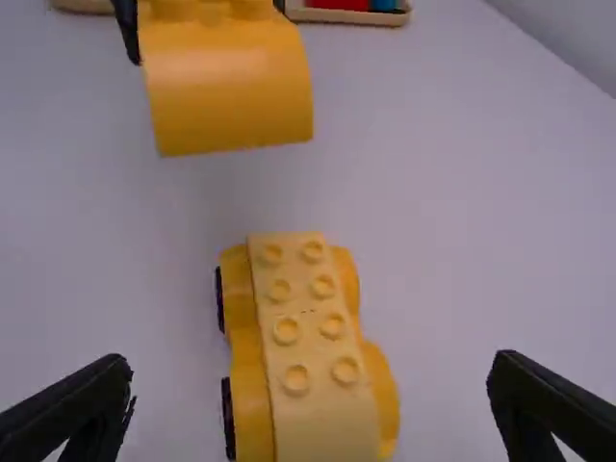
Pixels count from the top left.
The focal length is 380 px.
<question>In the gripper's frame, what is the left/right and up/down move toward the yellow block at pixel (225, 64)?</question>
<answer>left 2 centimeters, then up 7 centimeters</answer>
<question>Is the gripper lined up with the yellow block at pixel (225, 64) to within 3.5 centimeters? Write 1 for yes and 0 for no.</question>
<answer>0</answer>
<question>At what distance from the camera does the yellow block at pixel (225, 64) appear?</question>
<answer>7 centimeters</answer>
